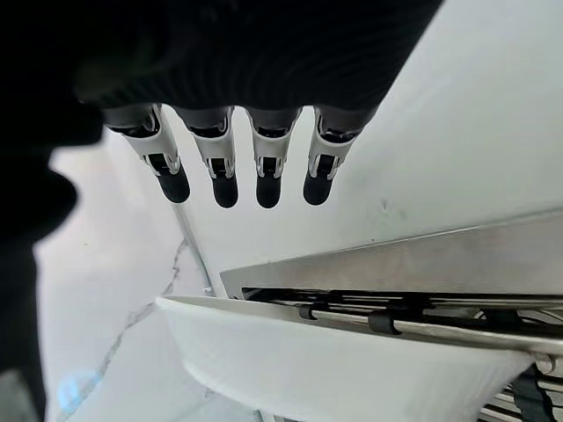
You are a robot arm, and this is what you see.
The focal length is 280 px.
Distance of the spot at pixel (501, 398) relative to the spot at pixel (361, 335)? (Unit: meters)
That's roughly 0.124m.
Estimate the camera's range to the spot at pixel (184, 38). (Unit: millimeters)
Approximately 48mm.
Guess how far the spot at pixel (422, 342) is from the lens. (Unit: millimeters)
That's 82mm.
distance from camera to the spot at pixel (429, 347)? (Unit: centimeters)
7.7cm, roughly.
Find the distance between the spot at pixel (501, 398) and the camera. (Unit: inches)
It's 5.8in away.
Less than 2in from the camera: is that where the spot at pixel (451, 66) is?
No
